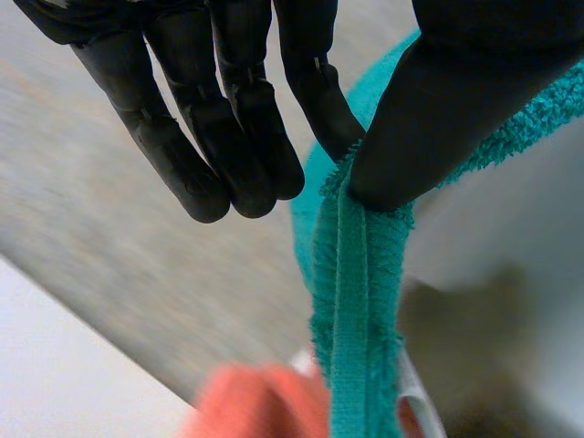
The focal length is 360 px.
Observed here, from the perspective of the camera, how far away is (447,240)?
1.627 feet

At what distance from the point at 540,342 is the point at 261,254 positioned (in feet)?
1.310

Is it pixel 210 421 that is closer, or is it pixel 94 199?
pixel 210 421

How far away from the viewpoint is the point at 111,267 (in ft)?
1.854

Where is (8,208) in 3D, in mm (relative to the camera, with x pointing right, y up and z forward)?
(-438, 21, 546)

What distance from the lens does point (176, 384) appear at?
0.592 m

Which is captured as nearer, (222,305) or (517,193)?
(517,193)

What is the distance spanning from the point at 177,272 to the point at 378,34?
0.504 metres

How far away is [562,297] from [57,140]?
0.658m

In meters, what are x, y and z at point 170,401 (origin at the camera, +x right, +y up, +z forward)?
(-0.196, -0.287, 0.567)

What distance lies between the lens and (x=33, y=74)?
535 millimetres

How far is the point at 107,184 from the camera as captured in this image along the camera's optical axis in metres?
0.554

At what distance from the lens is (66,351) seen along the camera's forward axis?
0.535 meters

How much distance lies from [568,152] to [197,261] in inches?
20.74

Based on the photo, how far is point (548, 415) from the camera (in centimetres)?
22.9

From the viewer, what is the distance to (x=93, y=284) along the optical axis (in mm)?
565

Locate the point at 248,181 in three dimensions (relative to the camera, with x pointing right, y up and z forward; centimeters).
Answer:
(-1.5, 1.4, 12.3)

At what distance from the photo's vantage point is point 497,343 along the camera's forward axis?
288mm

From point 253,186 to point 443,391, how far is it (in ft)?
0.846

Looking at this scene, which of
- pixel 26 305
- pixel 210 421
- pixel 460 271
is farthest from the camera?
pixel 26 305

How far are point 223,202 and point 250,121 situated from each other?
0.113 ft

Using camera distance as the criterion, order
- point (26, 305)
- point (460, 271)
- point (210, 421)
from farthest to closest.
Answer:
point (26, 305) > point (460, 271) > point (210, 421)

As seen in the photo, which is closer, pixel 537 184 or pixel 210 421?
pixel 210 421
